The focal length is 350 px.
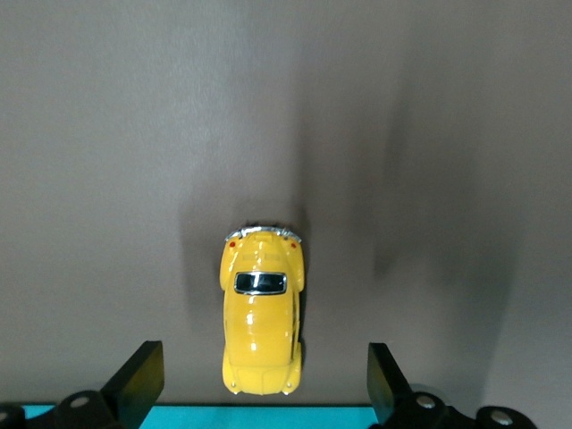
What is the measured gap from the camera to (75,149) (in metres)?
0.18

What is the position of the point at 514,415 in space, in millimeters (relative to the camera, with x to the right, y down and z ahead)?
(62, 54, 95)

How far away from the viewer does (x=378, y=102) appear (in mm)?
175

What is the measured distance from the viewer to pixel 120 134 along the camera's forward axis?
0.577 feet

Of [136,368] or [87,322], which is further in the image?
[87,322]

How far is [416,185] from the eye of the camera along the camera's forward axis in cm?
18.9

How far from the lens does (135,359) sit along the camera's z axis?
0.13m

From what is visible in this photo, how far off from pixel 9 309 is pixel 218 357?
0.413 feet

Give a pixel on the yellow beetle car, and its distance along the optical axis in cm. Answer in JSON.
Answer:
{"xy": [261, 308], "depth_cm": 17.7}

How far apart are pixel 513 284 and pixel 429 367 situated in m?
0.07

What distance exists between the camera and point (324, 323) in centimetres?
21.3

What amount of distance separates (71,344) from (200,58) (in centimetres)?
18.5

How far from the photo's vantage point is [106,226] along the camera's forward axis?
190 millimetres

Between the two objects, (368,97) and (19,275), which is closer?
(368,97)

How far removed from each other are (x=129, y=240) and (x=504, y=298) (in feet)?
0.74

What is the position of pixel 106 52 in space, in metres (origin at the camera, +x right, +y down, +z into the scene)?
(-0.087, -0.080, 0.165)

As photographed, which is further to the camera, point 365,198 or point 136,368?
point 365,198

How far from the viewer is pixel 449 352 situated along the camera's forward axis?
222 mm
